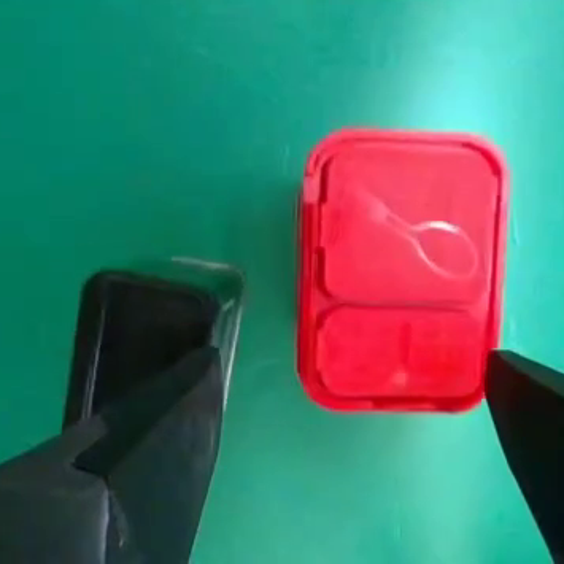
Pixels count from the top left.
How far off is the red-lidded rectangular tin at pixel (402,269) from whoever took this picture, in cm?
~11.2cm.
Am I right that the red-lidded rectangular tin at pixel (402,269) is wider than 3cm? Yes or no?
Yes.
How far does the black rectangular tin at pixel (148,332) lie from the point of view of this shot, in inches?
~4.5in.
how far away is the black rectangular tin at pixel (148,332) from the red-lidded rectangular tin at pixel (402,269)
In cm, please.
~5.7cm.
